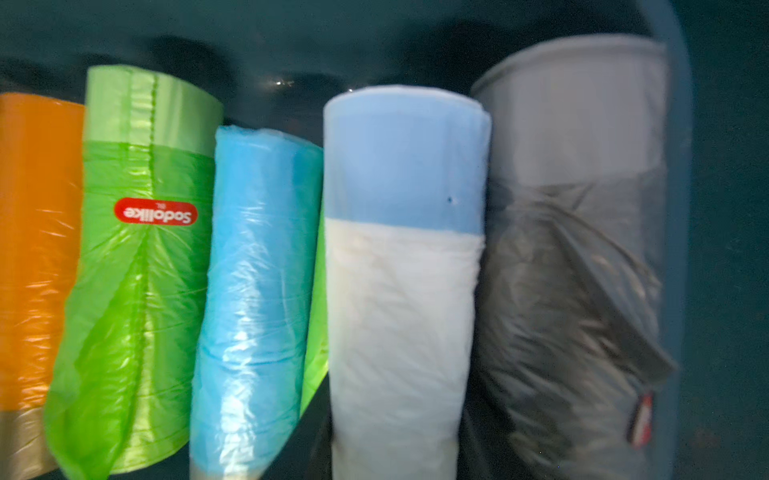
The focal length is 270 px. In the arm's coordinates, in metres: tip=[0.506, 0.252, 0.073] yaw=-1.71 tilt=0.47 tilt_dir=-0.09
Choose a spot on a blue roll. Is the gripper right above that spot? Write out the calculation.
Blue roll: at (249, 367)
Going straight down, the gripper lands at: (396, 386)
Offset right in the picture: about -0.056 m
Offset up in the picture: about 0.002 m
Picture right, in the arm's axes = (cos(yaw), sin(yaw)) = (cos(-1.71), sin(-1.71)) = (-0.139, -0.990)
Picture up, in the arm's axes = (-sin(yaw), cos(yaw)) = (0.990, -0.139)
Move = offset right * picture right + offset up * picture up = -0.056 * (-0.139, -0.990) + 0.002 * (0.990, -0.139) = (0.010, 0.055) m
Goal = tip + move = (0.506, 0.252) + (0.010, 0.055) = (0.516, 0.307) m
Length of the move = sqrt(0.010^2 + 0.055^2) = 0.056 m
Lined up (within 0.02 m)? 0.056 >= 0.02, so no
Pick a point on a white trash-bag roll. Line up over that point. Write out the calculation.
White trash-bag roll: at (407, 137)
Going straight down, the gripper lands at: (396, 386)
Offset right in the picture: about 0.000 m
Offset up in the picture: about 0.070 m
Picture right, in the arm's axes = (cos(yaw), sin(yaw)) = (cos(-1.71), sin(-1.71)) = (-0.139, -0.990)
Picture up, in the arm's axes = (-sin(yaw), cos(yaw)) = (0.990, -0.139)
Move = offset right * picture right + offset up * picture up = 0.000 * (-0.139, -0.990) + 0.070 * (0.990, -0.139) = (0.069, -0.010) m
Goal = tip + move = (0.506, 0.252) + (0.069, -0.010) = (0.575, 0.242) m
Length of the move = sqrt(0.069^2 + (-0.010)^2) = 0.070 m
Lined up to begin with (within 0.02 m)? 0.070 >= 0.02, so no
